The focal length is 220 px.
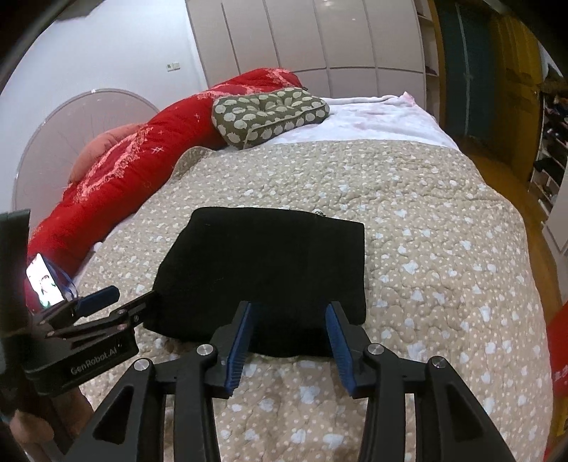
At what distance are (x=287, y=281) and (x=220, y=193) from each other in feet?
0.977

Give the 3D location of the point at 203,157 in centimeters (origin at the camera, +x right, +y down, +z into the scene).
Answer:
(-25.3, -29.0, 59.8)

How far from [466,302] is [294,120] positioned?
2.313ft

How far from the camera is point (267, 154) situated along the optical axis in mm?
511

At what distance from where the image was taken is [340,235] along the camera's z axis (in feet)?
0.668

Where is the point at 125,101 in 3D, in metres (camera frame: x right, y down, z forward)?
(-1.206, -1.137, 1.013)

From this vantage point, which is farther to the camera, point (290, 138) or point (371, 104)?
point (371, 104)

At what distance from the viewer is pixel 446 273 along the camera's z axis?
0.627 feet

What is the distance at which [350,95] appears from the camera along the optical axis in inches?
60.48

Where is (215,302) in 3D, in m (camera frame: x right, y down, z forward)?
(-0.061, 0.044, 0.181)

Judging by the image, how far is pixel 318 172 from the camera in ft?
1.254

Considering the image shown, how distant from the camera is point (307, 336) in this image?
15.7cm

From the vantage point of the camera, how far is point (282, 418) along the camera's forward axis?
13.8 centimetres

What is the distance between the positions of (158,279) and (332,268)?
0.568 ft

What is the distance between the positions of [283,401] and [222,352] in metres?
0.110

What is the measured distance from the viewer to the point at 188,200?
43.6cm

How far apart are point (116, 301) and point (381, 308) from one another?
27.5 cm

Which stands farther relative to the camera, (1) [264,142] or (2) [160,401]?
(1) [264,142]

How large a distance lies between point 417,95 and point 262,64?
145.4 cm

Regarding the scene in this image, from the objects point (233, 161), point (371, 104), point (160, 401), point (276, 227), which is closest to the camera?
point (160, 401)

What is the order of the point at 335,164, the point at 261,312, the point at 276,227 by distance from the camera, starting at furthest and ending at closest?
the point at 335,164
the point at 276,227
the point at 261,312

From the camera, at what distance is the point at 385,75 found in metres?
1.274
